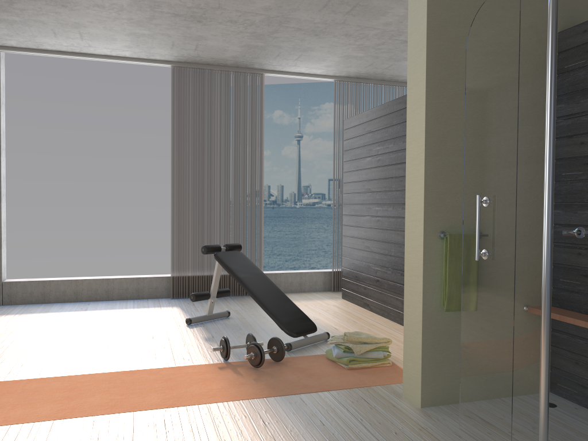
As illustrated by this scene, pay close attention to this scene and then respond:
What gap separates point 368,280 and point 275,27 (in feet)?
8.91

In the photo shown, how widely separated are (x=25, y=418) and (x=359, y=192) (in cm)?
394

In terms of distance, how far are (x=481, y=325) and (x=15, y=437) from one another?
226cm

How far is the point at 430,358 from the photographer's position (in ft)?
9.23

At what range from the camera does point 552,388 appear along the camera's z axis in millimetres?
2005

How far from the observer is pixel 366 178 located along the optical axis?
5.48m

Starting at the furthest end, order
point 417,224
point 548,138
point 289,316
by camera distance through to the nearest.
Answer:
point 289,316 → point 417,224 → point 548,138

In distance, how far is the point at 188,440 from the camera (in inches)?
94.5

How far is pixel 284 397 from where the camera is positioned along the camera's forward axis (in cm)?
294

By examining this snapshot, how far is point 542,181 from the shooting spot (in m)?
2.00

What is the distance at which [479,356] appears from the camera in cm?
237

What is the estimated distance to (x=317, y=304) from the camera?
18.9 feet

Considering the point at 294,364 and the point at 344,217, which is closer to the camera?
the point at 294,364

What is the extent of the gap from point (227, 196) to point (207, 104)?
3.66 feet

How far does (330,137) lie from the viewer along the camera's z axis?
35474 millimetres

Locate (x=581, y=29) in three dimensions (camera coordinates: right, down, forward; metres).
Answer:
(1.13, -0.75, 2.00)

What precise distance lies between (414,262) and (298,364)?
1.22m

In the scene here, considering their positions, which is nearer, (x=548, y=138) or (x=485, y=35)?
(x=548, y=138)

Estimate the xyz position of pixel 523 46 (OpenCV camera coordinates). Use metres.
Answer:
(0.95, -0.72, 2.10)

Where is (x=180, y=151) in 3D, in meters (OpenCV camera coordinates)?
(-1.34, -0.81, 5.97)

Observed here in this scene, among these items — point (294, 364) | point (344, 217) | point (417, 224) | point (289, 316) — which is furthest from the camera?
point (344, 217)

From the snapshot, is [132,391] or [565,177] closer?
[565,177]

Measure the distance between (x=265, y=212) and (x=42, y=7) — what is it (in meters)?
32.4
